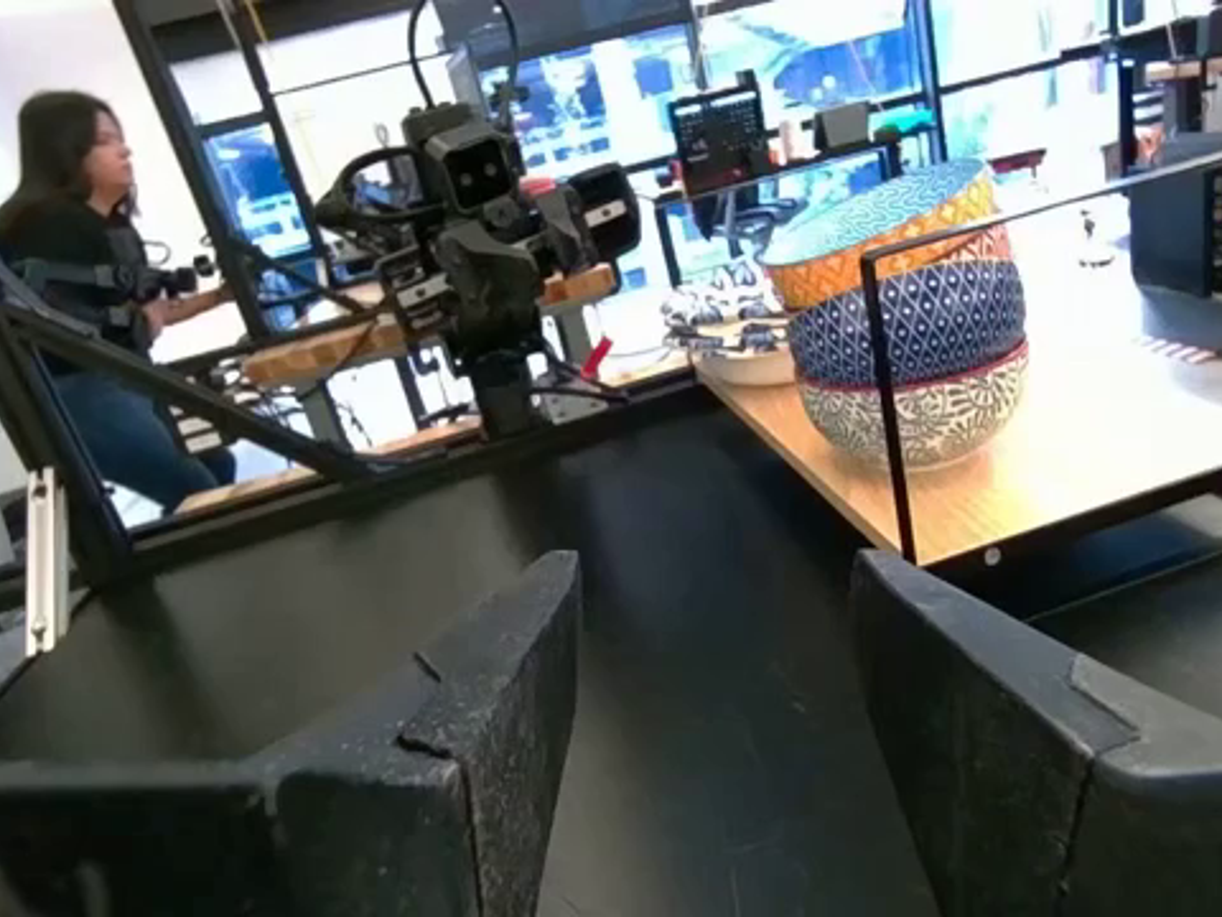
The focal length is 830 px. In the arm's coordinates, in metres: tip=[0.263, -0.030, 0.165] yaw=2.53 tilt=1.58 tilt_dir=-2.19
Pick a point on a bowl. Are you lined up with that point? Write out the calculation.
Bowl: at (953, 408)
Spot straight below the gripper: below the picture
Error right in the picture ≈ 0.122 m
Error up in the picture ≈ 0.296 m
Picture right, in the arm's axes = (cos(yaw), sin(yaw)) = (cos(2.53), sin(2.53)) = (-0.819, 0.574)
Picture up, in the arm's axes = (-sin(yaw), cos(yaw)) = (-0.574, -0.819)
Move = error right × picture right + error up × picture up = 0.122 × (-0.819, 0.574) + 0.296 × (-0.574, -0.819) = (-0.270, -0.172) m
Target = tip + move = (0.263, -0.030) + (-0.270, -0.172) = (-0.007, -0.202) m
Distance to move = √((-0.270)² + (-0.172)²) = 0.320 m
Lined up (within 0.02 m)? 0.320 ≥ 0.02, so no
